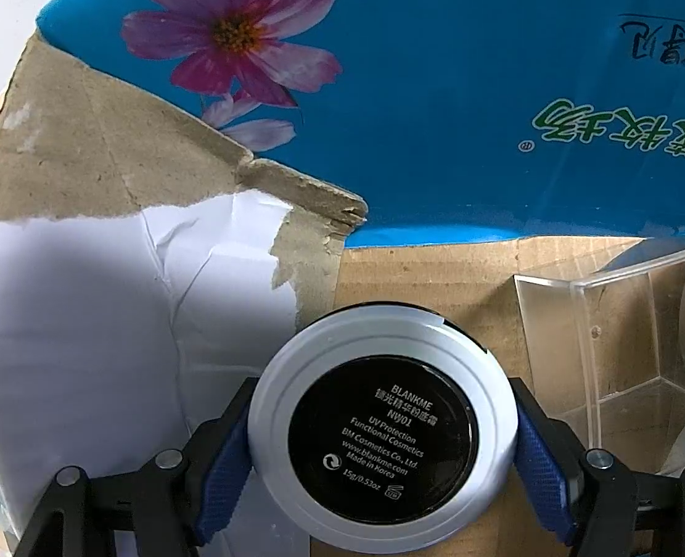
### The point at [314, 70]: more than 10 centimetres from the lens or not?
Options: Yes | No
No

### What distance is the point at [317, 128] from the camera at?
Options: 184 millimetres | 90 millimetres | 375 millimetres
90 millimetres

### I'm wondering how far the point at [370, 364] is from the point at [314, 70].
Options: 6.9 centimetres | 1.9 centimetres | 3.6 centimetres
6.9 centimetres

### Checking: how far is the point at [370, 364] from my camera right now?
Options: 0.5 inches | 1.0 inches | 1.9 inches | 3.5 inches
3.5 inches

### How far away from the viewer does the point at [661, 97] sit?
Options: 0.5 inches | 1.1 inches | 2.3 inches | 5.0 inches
2.3 inches

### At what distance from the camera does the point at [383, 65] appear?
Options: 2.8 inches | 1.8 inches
2.8 inches

